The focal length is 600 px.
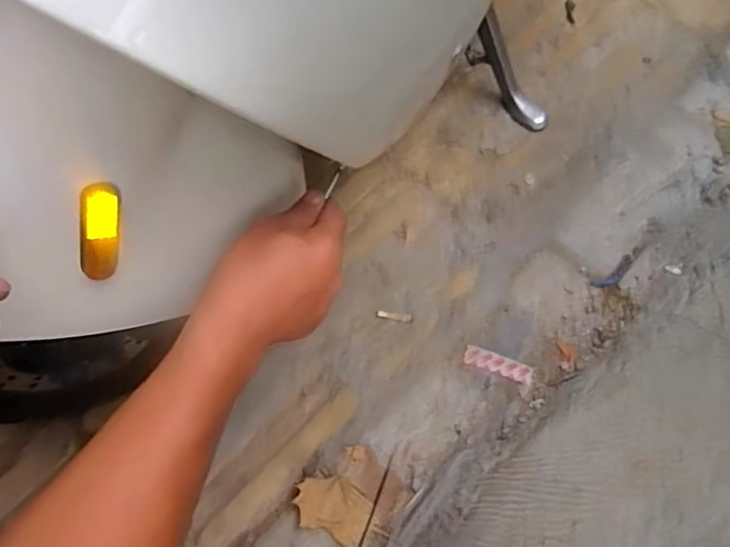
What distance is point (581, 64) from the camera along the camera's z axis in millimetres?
879

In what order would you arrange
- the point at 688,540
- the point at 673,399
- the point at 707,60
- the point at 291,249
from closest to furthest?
the point at 291,249, the point at 688,540, the point at 673,399, the point at 707,60

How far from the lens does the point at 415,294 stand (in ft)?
2.315

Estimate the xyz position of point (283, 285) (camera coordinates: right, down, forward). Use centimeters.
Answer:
(-5.1, 0.8, 37.2)

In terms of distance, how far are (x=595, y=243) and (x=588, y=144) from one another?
149mm

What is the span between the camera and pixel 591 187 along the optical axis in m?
0.777

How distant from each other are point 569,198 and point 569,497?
0.375 m

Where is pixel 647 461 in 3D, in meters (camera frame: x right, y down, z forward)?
(0.281, 0.187, 0.582)

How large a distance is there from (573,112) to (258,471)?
2.035ft

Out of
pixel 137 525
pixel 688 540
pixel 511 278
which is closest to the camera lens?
pixel 137 525

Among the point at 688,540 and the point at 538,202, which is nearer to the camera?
the point at 688,540

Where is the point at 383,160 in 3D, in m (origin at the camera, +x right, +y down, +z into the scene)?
(0.025, -0.146, 0.789)

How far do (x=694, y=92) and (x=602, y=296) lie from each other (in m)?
0.359

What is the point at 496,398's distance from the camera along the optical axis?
25.76 inches

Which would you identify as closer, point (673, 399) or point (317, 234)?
point (317, 234)

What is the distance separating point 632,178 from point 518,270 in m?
0.213

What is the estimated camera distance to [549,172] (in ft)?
2.572

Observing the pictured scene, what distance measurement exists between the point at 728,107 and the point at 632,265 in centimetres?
30.2

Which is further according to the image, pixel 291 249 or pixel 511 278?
pixel 511 278

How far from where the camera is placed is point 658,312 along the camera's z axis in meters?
0.696

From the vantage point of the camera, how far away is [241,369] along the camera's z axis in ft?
1.149

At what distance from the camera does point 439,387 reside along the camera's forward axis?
2.162 feet

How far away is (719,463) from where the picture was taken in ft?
1.872
